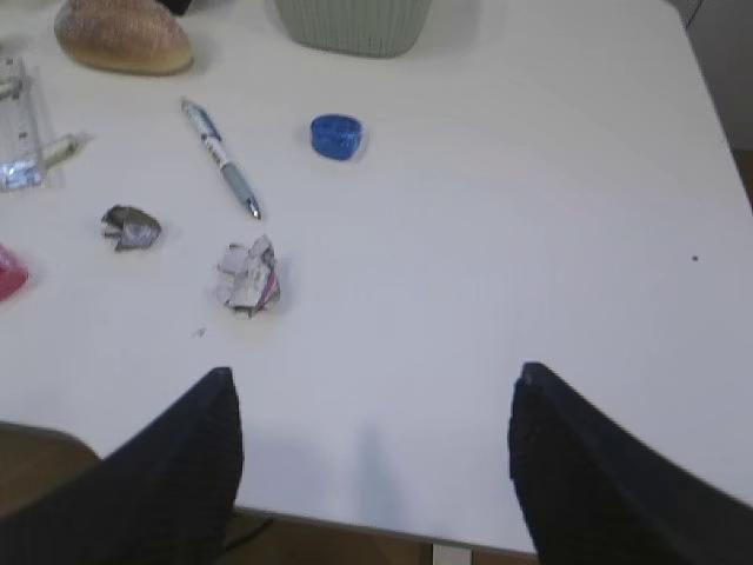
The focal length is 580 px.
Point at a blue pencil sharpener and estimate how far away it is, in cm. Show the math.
Pixel: (335, 134)
Edges: (312, 137), (361, 137)
Apparent size = 361 − 312 = 49 px
Real size ≈ 3.9 cm
Depth = focal length × real size / apparent size = 580 × 3.9 / 49 = 46.2 cm
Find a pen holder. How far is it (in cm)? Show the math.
Pixel: (370, 28)
Edges: (287, 28), (421, 28)
Apparent size = 421 − 287 = 134 px
Real size ≈ 12.3 cm
Depth = focal length × real size / apparent size = 580 × 12.3 / 134 = 53.2 cm
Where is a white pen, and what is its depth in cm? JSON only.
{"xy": [194, 112], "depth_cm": 46.8}
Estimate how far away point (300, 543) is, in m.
0.319
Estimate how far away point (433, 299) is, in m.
0.388
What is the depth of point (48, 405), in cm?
32.8
